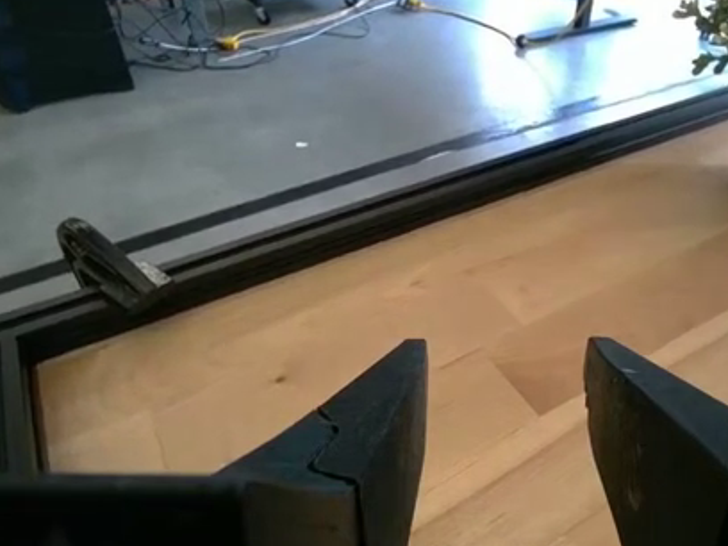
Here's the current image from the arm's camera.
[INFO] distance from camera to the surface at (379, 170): 195.2 cm
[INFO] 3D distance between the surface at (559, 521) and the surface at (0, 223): 198.5 cm
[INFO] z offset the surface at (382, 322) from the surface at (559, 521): 8.5 cm
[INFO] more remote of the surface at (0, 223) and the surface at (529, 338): the surface at (0, 223)
